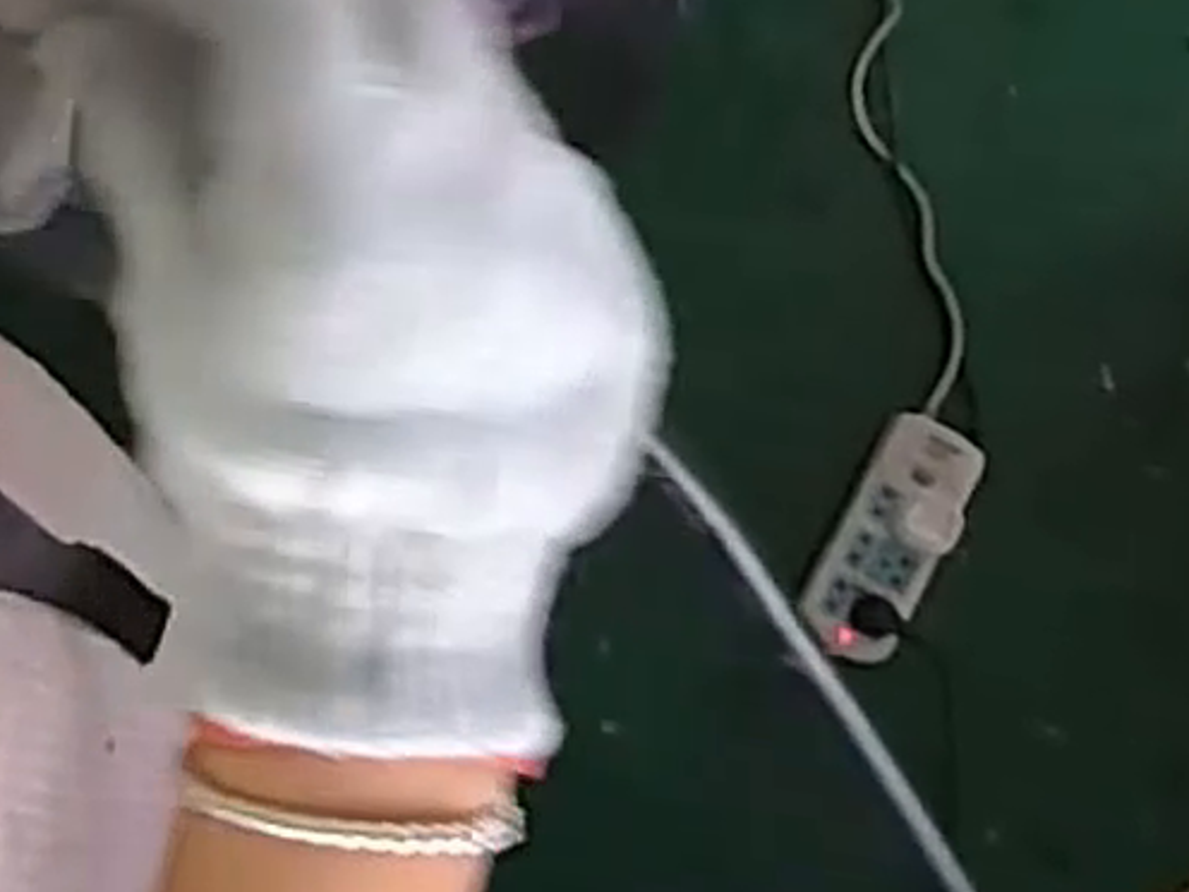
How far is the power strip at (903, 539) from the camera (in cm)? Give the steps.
Opposite edges: (951, 426), (834, 657)
Physical size ≈ 20.0 cm
Size in pixels = √((951 − 834)² + (657 − 426)²) = 259 px
Focal length ≈ 1680 px
Depth = focal length × physical size / size in pixels = 1680 × 20.0 / 259 = 129.7 cm
